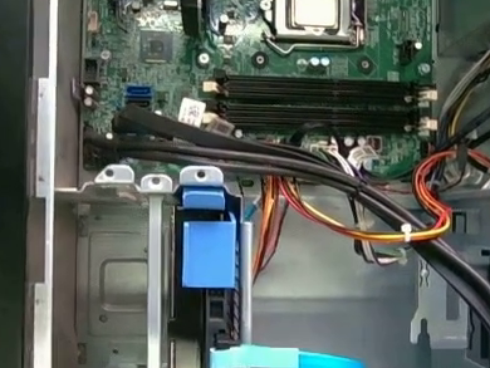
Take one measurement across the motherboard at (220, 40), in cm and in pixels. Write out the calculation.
Physical size ≈ 24.5 cm
Edge pixels: (83, 40), (431, 40)
Size in the image = 431 - 83 = 348 px
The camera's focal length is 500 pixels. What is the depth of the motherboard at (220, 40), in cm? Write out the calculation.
Depth = focal length × physical size / size in the image = 500 × 24.5 / 348 = 35.2 cm
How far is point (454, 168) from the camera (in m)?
0.329
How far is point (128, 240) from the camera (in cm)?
34.7
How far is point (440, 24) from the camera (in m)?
0.362
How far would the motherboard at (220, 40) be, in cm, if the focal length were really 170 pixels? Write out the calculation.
Depth = focal length × physical size / size in the image = 170 × 24.5 / 348 = 12.0 cm
